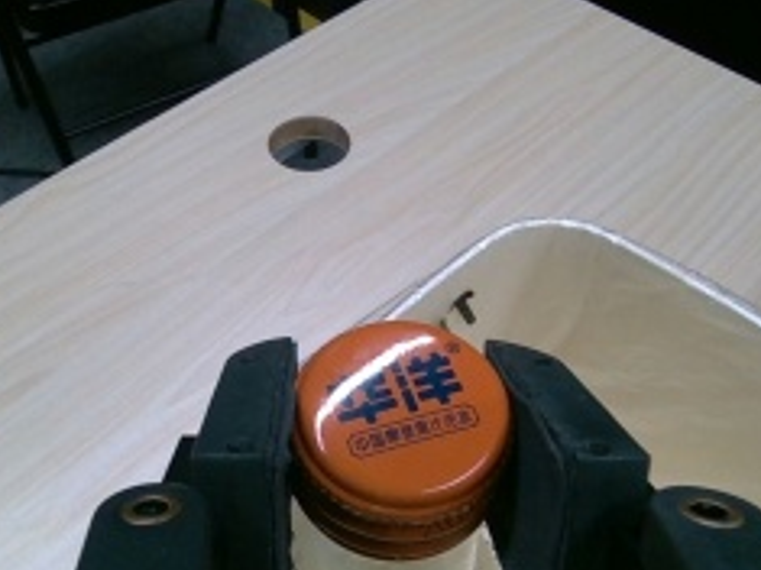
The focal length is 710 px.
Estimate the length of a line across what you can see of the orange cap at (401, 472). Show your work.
Real size ≈ 3.4 cm
Edge pixels: (401, 322), (401, 558)
Size in the image = 558 - 322 = 236 px
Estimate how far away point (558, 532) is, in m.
0.077
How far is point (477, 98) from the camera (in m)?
0.444
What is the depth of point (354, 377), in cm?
9.4
